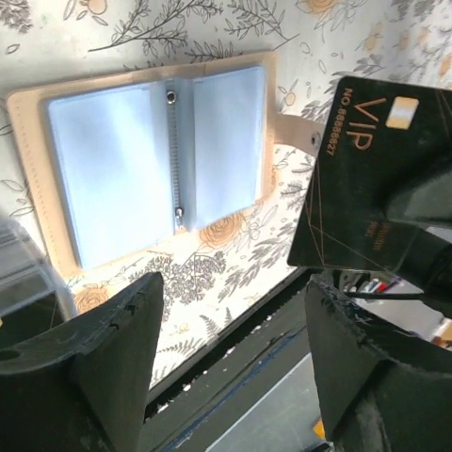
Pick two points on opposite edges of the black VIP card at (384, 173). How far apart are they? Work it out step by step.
Real size ≈ 8.1 cm
Edge pixels: (357, 269), (410, 85)
Size in the image = √((410 − 357)² + (269 − 85)²) = 191 px
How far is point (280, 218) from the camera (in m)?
0.34
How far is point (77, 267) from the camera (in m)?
0.23
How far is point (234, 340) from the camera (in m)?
0.38
